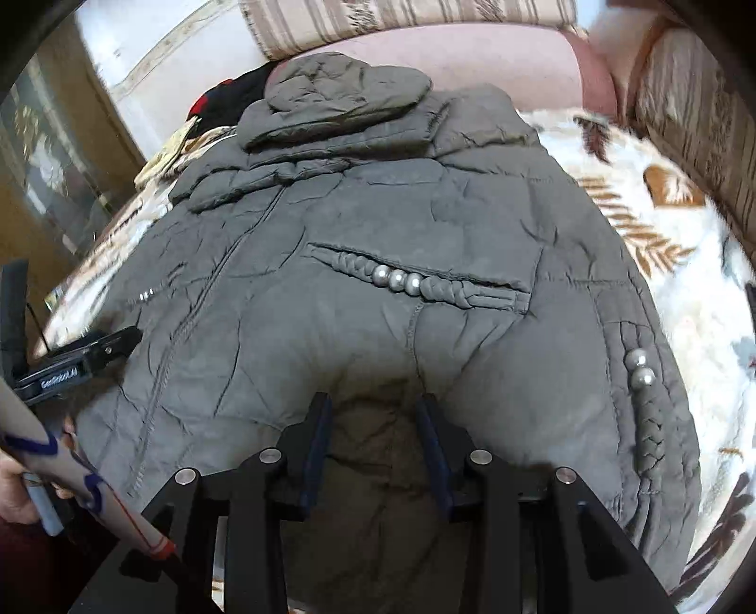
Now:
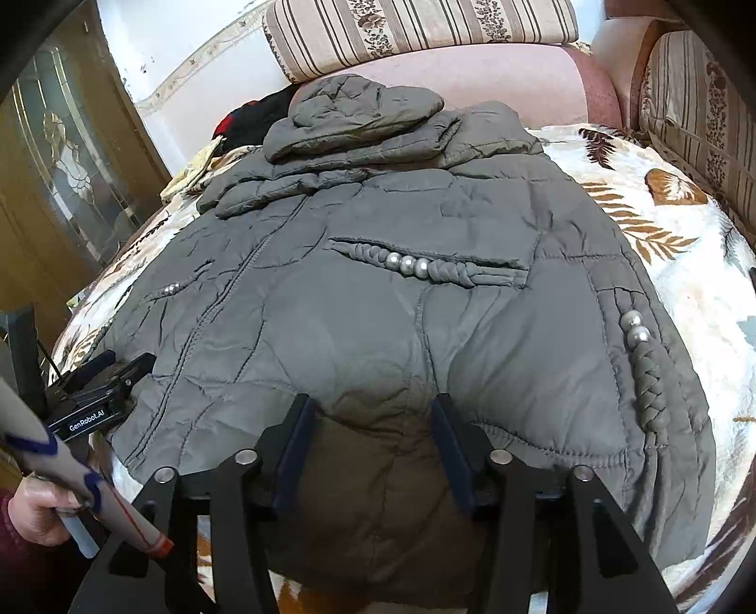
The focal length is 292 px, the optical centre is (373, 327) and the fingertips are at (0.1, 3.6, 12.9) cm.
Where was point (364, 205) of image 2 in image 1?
[346, 201]
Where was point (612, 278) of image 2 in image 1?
[618, 309]
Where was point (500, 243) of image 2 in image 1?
[499, 261]
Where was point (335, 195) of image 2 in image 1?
[314, 188]
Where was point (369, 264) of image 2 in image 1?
[354, 277]
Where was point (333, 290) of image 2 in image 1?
[315, 309]
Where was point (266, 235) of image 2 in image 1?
[240, 236]
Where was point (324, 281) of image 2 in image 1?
[304, 295]
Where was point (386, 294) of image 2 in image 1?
[374, 313]
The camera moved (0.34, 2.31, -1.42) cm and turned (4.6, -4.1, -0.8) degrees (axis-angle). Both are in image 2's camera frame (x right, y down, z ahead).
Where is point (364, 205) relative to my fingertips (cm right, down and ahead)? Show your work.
Same point in image 1: (346, 201)
Lens distortion: small
Corrected for the turn = (346, 201) rotated by (-4.6, 4.1, 0.8) degrees = (369, 228)
Shift in y = 228 - 205 = 23 px
Pixels from centre = 228 - 327 = -99 px
Depth = (focal length · move down - pixels from centre · move ahead) / shift = (292 · 2.31 - (-99) · (-1.42)) / 23 = (674.52 - 140.58) / 23 = 533.94 / 23 = 23.2 cm
Right of the camera ≈ -0.8 cm
Down from the camera ≈ -10.3 cm
Offset = (right, down, depth) - fingertips = (-0.8, -10.3, 23.2) - (0.1, 3.6, 12.9) = (-0.9, -13.9, 10.3) cm
Between the fingers? no
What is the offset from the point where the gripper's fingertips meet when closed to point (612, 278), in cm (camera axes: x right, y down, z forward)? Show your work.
Same point in image 1: (618, 309)
Lens distortion: too large to triangulate
Depth ≈ 11.0 cm
Right of the camera ≈ 12.1 cm
Down from the camera ≈ -2.5 cm
Offset = (right, down, depth) - fingertips = (12.1, -2.5, 11.0) - (0.1, 3.6, 12.9) = (12.0, -6.1, -1.9) cm
Between the fingers? no
